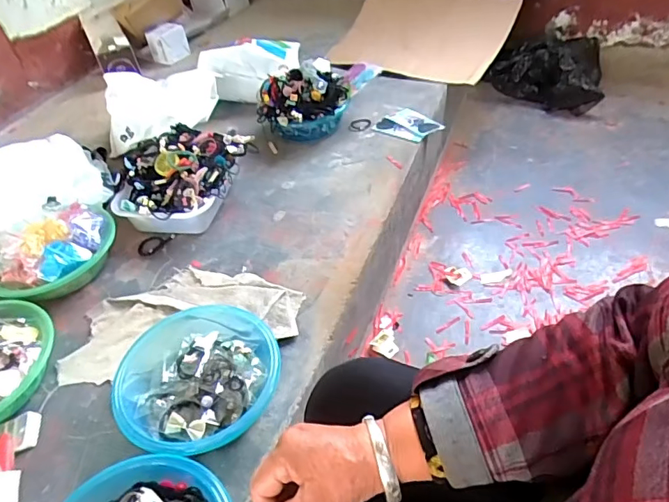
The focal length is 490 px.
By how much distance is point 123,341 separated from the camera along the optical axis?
82.0 centimetres

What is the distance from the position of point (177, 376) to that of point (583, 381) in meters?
0.548

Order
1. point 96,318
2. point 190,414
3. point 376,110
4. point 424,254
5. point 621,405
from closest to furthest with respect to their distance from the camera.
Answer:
1. point 621,405
2. point 190,414
3. point 96,318
4. point 424,254
5. point 376,110

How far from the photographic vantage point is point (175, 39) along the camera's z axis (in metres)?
1.756

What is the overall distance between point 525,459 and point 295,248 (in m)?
0.661

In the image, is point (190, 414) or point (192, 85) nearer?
point (190, 414)

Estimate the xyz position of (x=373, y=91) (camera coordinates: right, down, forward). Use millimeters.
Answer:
(112, -454, 1406)

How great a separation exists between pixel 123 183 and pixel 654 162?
1.321m

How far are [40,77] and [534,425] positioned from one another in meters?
1.791

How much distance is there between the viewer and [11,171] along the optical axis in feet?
3.670

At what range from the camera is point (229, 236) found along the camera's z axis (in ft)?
3.300

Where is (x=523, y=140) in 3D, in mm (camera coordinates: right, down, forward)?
(556, -325, 1452)

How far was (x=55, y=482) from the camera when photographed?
66.1 cm

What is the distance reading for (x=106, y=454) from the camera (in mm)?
683

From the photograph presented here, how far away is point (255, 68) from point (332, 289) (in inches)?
30.35

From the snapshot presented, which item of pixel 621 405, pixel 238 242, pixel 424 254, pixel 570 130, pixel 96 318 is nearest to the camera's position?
pixel 621 405

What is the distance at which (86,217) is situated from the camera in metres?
0.919

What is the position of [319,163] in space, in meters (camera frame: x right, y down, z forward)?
(-0.035, -0.204, 1.151)

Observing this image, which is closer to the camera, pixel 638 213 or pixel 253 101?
pixel 638 213

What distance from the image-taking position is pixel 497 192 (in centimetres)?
130.1

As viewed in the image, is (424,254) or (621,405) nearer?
(621,405)

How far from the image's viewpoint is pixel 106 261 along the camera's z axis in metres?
0.975

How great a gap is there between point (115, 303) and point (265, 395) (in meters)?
0.375
